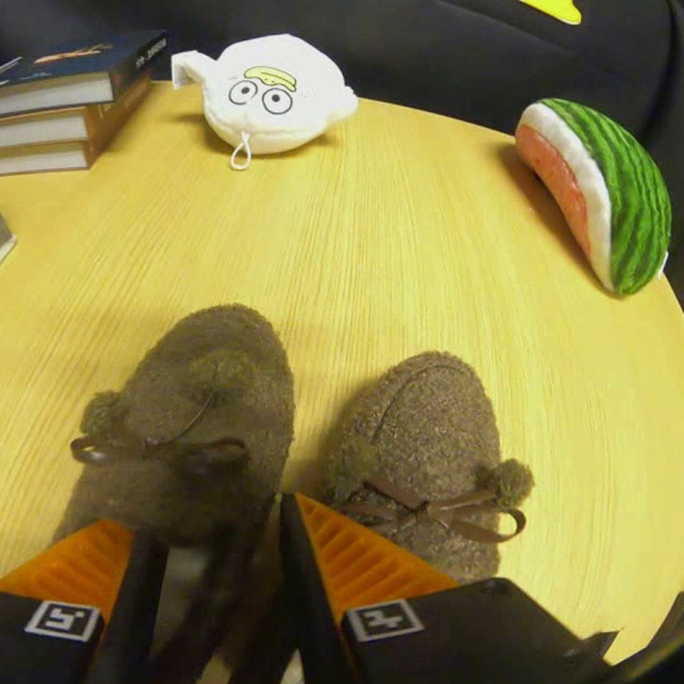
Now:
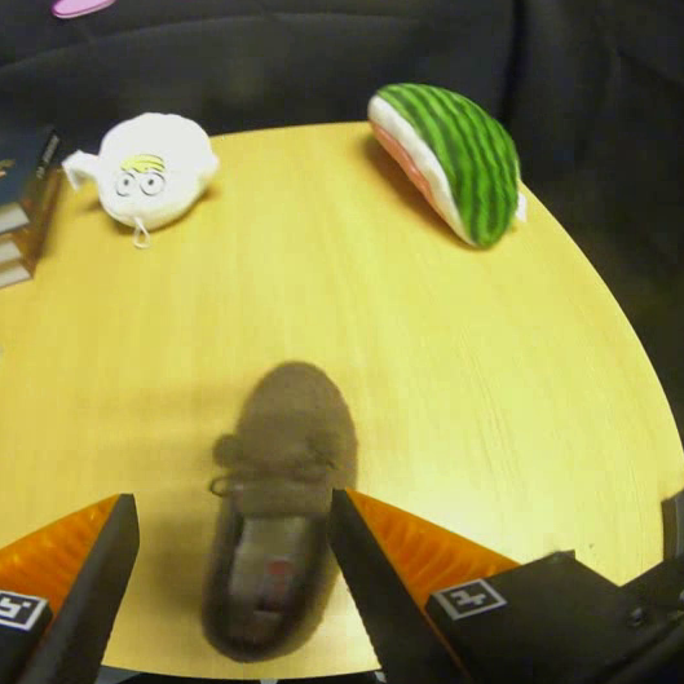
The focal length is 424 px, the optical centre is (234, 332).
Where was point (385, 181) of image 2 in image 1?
[521, 193]
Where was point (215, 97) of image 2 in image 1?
[349, 57]
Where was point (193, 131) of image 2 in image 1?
[331, 68]
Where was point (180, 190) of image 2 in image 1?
[305, 119]
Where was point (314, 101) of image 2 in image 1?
[452, 93]
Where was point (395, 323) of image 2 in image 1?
[530, 343]
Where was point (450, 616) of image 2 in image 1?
on the gripper
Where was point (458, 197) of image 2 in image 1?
[616, 229]
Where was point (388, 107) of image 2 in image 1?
[554, 116]
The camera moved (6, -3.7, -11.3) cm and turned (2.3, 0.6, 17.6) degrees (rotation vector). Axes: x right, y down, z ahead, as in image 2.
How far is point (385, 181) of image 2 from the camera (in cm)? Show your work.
Match in image 1: (521, 193)
Lens distortion: too large to triangulate
Estimated depth ≈ 51.9 cm
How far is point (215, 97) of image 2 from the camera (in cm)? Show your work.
Match in image 1: (349, 57)
Lens distortion: too large to triangulate
Estimated depth ≈ 69.4 cm
